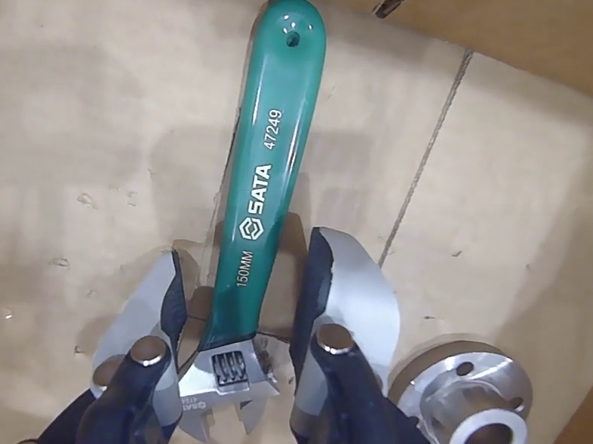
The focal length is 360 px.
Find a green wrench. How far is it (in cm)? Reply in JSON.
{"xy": [226, 371], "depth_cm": 13.0}
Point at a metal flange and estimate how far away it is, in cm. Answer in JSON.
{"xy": [468, 396], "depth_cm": 12.8}
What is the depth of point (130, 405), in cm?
7.4
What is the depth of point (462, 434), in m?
0.124
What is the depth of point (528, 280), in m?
0.123
